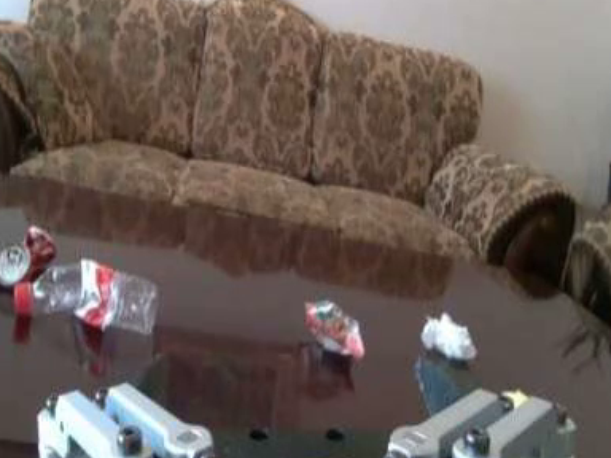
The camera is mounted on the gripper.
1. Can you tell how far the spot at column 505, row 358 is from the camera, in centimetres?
I'd say 94.5 cm.
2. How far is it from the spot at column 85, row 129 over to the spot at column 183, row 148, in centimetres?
Best guess: 43.5 cm.
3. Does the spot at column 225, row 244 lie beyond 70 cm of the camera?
Yes.
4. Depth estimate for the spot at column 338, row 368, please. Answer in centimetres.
76.9 cm from the camera.
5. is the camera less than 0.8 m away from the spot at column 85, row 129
No.
